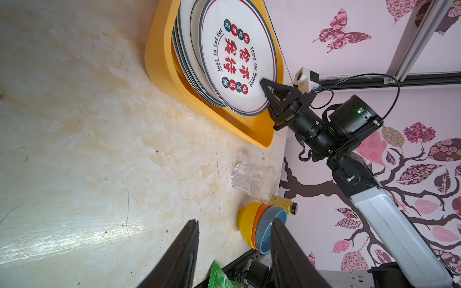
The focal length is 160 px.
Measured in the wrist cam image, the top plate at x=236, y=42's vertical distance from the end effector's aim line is 0.100 meters up.
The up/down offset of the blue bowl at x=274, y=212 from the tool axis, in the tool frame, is 0.255 meters down.
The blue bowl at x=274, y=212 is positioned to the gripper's right.
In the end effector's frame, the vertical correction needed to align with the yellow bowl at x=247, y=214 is 0.276 meters down.
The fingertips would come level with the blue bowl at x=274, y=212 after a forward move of 0.222 meters.
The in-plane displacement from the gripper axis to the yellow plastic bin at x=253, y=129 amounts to 0.066 meters right and 0.101 meters down.
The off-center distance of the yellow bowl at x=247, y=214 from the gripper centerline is 0.044 meters right.
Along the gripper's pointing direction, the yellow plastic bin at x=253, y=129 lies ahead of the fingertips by 0.360 meters.
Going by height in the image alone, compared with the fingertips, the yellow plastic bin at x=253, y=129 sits higher.
